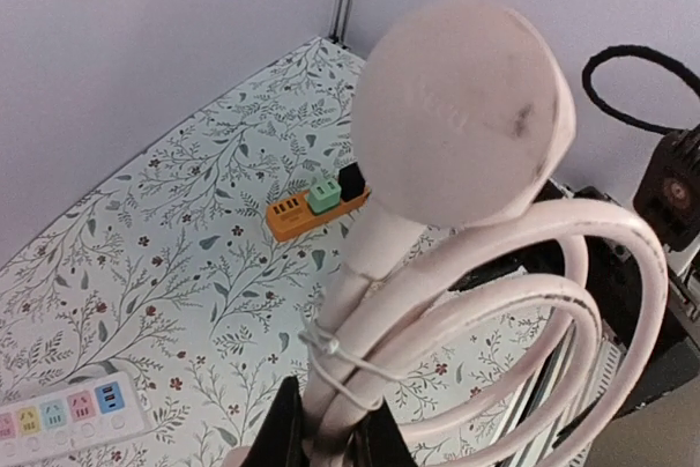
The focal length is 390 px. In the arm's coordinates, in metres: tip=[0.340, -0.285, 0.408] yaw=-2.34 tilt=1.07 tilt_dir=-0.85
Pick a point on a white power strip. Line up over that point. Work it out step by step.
White power strip: at (97, 410)
Spot straight below the gripper: (328, 394)
Error right in the picture ~ -0.218 m
Error up in the picture ~ -0.012 m
Picture right, in the arm's axes = (cos(yaw), sin(yaw)) = (cos(-2.34), sin(-2.34)) = (-0.696, -0.718)
Picture up, in the arm's axes = (-sin(yaw), cos(yaw)) = (0.718, -0.696)
Move = error right * picture right + error up * picture up = -0.218 * (-0.696, -0.718) + (-0.012) * (0.718, -0.696) = (0.143, 0.165) m
New position = tip + move = (0.340, -0.285) + (0.143, 0.165) = (0.483, -0.120) m
Distance to move = sqrt(0.143**2 + 0.165**2) = 0.218 m
Already lined up (within 0.02 m)? 0.218 >= 0.02, so no
